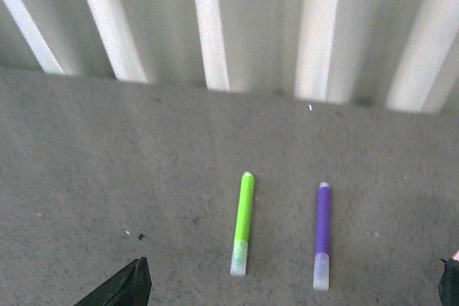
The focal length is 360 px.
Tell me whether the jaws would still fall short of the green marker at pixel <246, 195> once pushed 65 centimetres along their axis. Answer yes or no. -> No
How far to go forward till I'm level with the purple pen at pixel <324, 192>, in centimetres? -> 30 centimetres more.
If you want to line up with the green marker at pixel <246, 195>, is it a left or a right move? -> left
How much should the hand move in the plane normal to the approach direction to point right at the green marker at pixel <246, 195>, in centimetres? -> You'd move 2 centimetres to the left and 14 centimetres down.
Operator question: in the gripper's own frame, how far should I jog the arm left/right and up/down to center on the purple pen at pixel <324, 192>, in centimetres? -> To center the purple pen at pixel <324, 192> on the tool axis, the gripper moves 7 centimetres to the right and 14 centimetres down.
